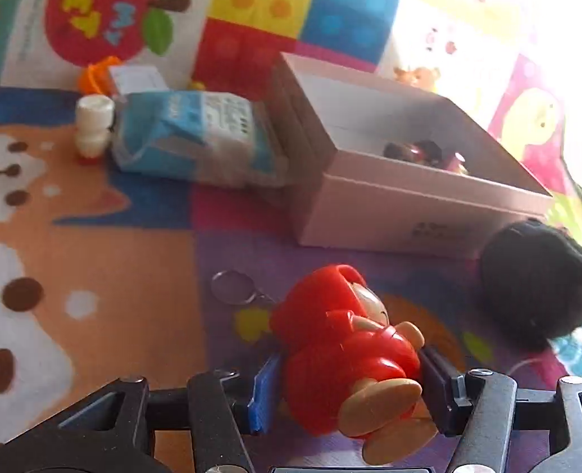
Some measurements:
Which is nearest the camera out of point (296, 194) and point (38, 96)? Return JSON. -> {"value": "point (296, 194)"}
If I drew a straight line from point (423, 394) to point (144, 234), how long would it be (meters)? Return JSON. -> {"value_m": 0.177}
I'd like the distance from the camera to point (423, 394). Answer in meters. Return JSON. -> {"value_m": 0.113}
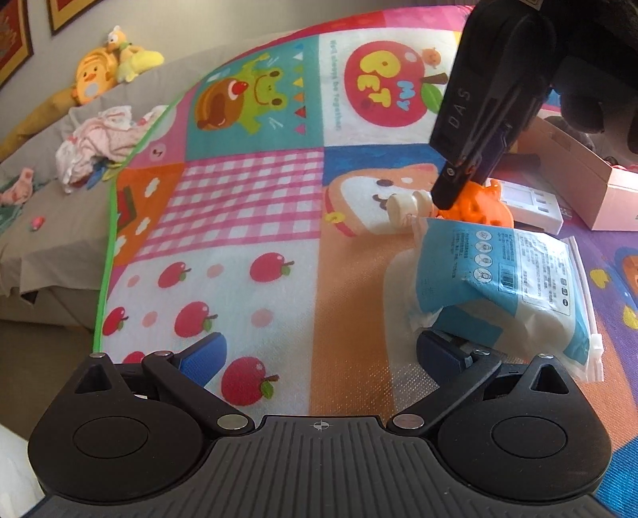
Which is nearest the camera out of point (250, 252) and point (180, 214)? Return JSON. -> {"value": "point (250, 252)"}
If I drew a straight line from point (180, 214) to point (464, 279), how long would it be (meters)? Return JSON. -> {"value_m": 0.302}
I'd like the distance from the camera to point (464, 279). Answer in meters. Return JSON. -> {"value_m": 0.125}
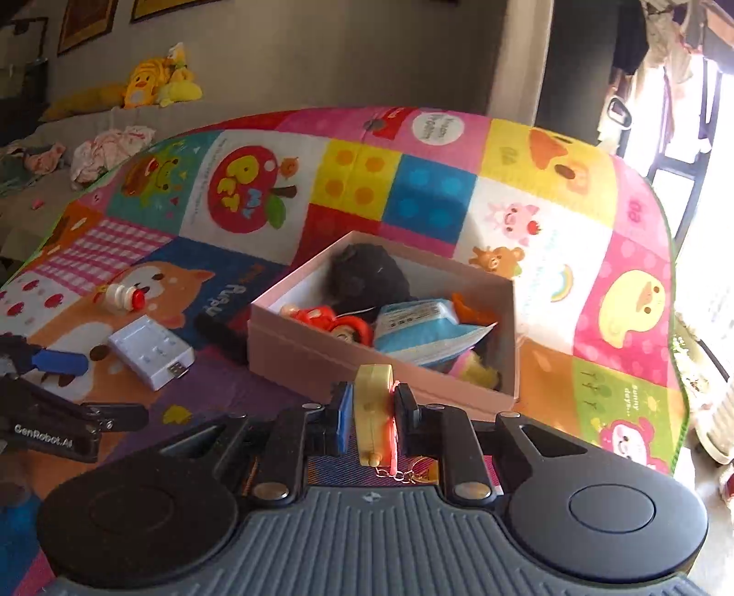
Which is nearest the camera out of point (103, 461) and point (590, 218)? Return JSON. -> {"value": "point (103, 461)"}
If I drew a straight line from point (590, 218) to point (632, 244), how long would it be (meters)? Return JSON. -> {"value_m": 0.079}
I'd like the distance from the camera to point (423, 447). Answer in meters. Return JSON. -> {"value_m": 0.092}
